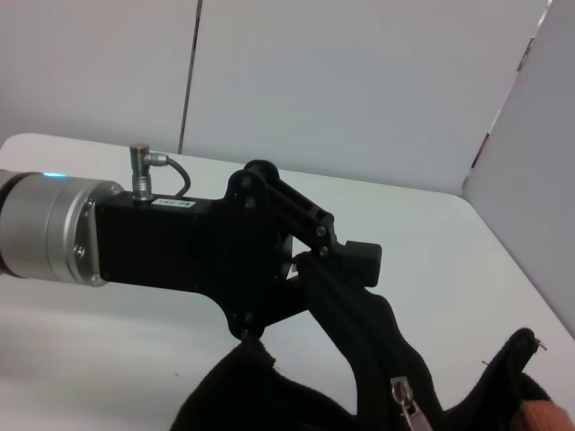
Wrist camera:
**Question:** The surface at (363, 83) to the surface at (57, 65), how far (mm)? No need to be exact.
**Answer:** 356

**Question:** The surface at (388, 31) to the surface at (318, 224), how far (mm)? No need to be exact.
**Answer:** 465

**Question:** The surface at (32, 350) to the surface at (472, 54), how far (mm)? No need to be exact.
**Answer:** 576

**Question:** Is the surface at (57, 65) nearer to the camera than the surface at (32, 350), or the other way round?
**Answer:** surface at (32, 350)

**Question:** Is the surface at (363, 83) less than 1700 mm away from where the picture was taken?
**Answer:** yes

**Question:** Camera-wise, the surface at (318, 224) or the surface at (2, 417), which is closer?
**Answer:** surface at (318, 224)

